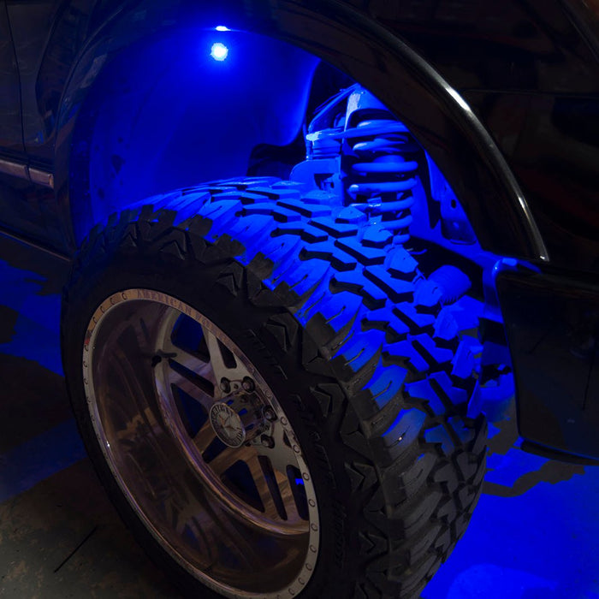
Need depth of the wheel center cap from the camera. A rough figure will do.
Answer: ~1.6 m
Need depth of the wheel well from the camera. A rough figure will do.
Answer: ~1.9 m
Need depth of the polished alloy wheel from the camera. A rough figure will do.
Answer: ~1.8 m
Need depth of the tread block near (271, 211) from the camera. A rough figure will do.
Answer: ~1.5 m
Need depth of the spot at pixel (581, 151) from the camera. A rough figure will do.
Answer: ~1.2 m
Need depth of the spot at pixel (184, 255) from the camera. A rough figure will do.
Answer: ~1.5 m
At what distance from the camera does the spot at pixel (521, 388) appear? A rough figure will do.
Answer: ~1.3 m
Camera distance of the spot at pixel (207, 271)? A rough figure will do.
Answer: ~1.4 m
